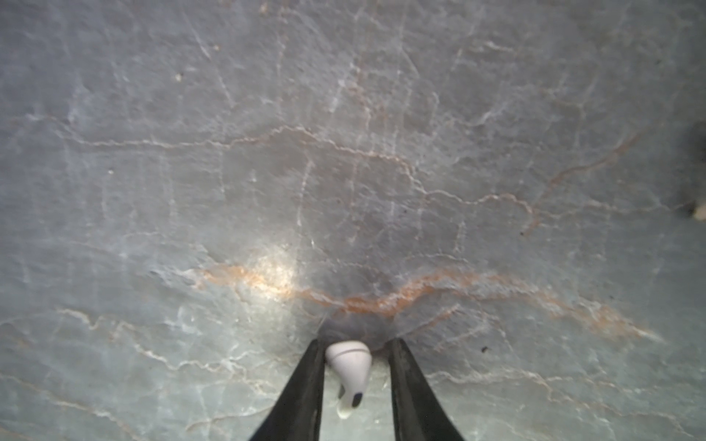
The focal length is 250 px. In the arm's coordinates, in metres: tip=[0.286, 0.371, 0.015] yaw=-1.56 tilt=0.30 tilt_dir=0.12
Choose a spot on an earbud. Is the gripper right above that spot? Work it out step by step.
Earbud: at (349, 359)
Where the gripper would land: (354, 353)
Offset right in the image ≈ -0.002 m
Offset up in the image ≈ 0.000 m
Image right, in the arm's axes = (cos(yaw), sin(yaw)) = (cos(-1.56), sin(-1.56)) = (0.011, -1.000)
Image up, in the arm's axes = (-sin(yaw), cos(yaw)) = (1.000, 0.011)
Move = offset right * image right + offset up * image up = -0.002 * (0.011, -1.000) + 0.000 * (1.000, 0.011) = (0.000, 0.002) m
Goal = tip + move = (0.286, 0.371) + (0.000, 0.002) = (0.286, 0.373) m
Length of the move = sqrt(0.000^2 + 0.002^2) = 0.002 m
Lined up (within 0.02 m)? 0.002 < 0.02, so yes
